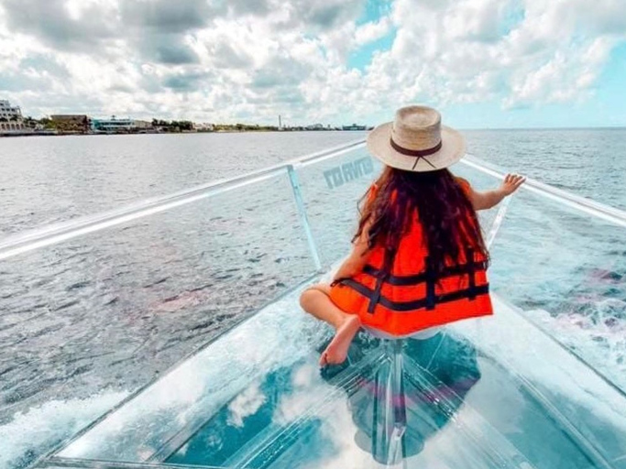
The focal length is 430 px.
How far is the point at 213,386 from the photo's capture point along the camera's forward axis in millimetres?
1891

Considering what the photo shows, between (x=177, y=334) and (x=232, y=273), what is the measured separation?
2211 mm

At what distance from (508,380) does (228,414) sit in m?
1.21

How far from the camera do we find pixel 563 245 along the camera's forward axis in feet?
25.2

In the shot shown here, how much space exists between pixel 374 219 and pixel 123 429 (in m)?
1.22

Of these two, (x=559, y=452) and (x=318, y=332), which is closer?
(x=559, y=452)

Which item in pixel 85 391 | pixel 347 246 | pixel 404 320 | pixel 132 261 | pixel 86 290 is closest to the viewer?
pixel 404 320

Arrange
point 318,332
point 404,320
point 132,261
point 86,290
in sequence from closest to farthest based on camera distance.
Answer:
1. point 404,320
2. point 318,332
3. point 86,290
4. point 132,261

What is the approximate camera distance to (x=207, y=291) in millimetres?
6757

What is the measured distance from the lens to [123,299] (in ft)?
21.4

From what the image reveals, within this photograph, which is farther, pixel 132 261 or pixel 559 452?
pixel 132 261

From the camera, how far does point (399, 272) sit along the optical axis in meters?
1.41

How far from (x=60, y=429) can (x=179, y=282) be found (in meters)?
4.60

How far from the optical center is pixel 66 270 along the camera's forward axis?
26.0 feet

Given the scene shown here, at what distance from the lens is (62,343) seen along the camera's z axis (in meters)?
5.44

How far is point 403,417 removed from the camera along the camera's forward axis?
161cm

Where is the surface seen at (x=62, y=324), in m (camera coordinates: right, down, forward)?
(-3.31, 1.20, 5.88)

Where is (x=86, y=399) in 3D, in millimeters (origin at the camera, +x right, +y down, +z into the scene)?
(-1595, 1168, 3125)

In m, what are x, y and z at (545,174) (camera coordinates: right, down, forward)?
(12.44, -3.21, 22.79)

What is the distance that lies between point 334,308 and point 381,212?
0.43m

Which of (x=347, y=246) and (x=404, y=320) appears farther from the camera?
(x=347, y=246)

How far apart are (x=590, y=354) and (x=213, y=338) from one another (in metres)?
3.39

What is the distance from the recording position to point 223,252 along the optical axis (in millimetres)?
8646
